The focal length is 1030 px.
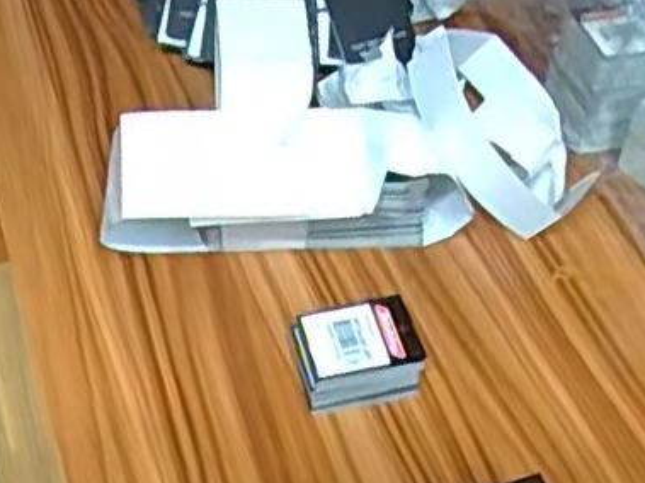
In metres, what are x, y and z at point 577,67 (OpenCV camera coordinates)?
(0.136, -0.093, 0.550)

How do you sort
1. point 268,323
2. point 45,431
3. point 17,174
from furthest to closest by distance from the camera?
point 17,174 > point 268,323 > point 45,431

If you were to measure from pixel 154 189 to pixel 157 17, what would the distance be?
0.625 feet

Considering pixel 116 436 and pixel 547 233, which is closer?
pixel 116 436

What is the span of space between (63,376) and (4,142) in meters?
0.194

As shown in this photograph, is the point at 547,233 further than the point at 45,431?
Yes

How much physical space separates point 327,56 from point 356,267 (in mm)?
149

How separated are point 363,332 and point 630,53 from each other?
0.205 m

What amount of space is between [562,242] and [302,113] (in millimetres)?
152

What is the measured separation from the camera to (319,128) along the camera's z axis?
0.476m

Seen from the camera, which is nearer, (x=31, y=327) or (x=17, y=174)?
(x=31, y=327)

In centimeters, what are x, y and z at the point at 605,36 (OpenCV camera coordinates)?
(15.2, -11.0, 55.7)

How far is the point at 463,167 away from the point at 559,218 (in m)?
0.057

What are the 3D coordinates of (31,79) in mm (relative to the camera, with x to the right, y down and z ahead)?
(-181, -101, 641)

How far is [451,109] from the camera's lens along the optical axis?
0.539m

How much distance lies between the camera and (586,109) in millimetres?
558

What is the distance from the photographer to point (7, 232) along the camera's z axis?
571mm

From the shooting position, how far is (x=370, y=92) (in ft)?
1.813

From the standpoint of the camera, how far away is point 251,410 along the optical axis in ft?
1.544

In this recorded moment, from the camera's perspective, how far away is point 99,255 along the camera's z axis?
520 millimetres

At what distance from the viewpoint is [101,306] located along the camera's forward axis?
507 millimetres

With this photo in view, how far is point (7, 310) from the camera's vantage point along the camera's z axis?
1.635ft

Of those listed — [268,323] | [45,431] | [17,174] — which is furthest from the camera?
[17,174]
